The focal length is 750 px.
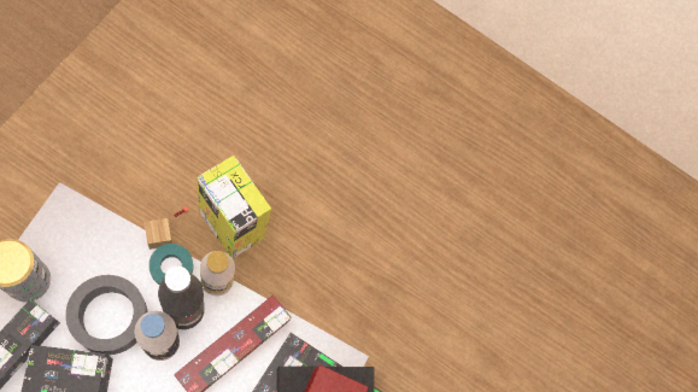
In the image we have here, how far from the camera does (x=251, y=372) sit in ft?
3.699

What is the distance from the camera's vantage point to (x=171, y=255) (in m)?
1.148

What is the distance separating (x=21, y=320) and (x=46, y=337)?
0.156ft

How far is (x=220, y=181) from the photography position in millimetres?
1044

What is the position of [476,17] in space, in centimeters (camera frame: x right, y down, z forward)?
(22.7, -31.7, 135.9)

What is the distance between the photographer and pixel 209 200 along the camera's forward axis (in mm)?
1060

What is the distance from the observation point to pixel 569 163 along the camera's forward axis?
1.333 meters

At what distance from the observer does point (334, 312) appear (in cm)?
117.8

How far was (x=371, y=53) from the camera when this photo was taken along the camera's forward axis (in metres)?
1.334

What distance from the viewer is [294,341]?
1138mm

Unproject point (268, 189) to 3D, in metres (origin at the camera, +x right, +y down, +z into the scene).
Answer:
(-0.131, -0.010, 1.223)

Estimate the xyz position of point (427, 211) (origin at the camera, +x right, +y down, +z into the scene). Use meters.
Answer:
(0.130, 0.026, 1.258)

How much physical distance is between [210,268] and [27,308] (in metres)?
0.274

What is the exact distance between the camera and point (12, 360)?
40.94 inches
